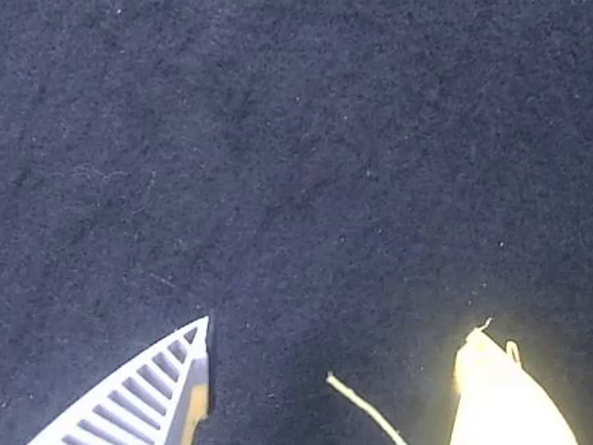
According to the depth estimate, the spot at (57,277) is 0.17 metres from the camera.
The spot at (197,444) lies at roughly 0.15 metres from the camera.
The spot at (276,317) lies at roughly 0.16 metres from the camera.
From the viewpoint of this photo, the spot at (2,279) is 0.16 metres away.
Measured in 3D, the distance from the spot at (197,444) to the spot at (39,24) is 0.13 metres.
